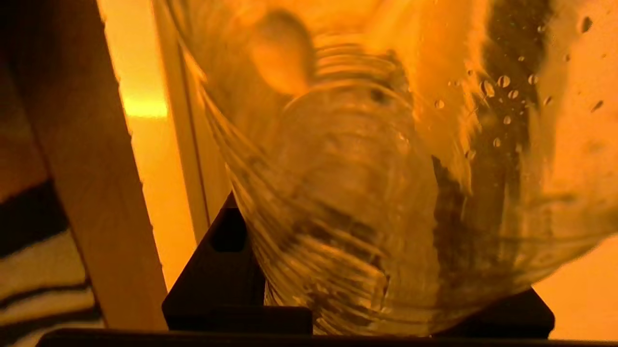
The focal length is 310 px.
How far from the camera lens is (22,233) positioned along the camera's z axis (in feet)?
1.538

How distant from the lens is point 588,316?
246mm

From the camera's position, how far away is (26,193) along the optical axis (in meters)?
0.464

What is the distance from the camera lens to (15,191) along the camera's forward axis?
456mm

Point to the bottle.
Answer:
(386, 193)

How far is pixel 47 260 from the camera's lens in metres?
0.492

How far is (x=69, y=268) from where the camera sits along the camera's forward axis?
0.512m

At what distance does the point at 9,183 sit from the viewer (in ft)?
1.478

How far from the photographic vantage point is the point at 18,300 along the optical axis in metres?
0.486
